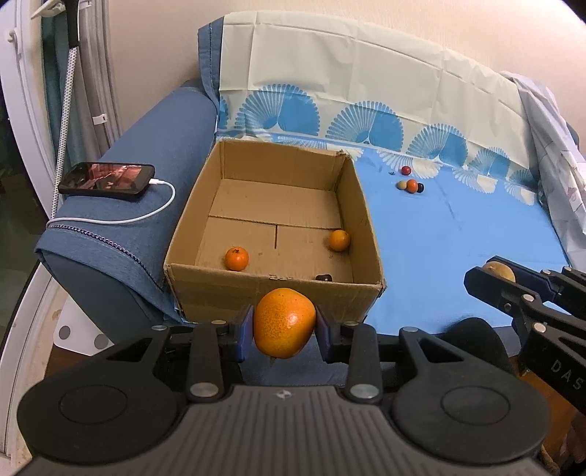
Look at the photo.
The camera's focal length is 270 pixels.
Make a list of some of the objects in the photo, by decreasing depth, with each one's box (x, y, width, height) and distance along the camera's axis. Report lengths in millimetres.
white patterned cloth: [217, 11, 351, 324], 840 mm
cardboard box: [164, 140, 221, 182], 537 mm
black smartphone: [58, 162, 97, 38], 349 mm
blue sofa: [36, 19, 309, 366], 283 mm

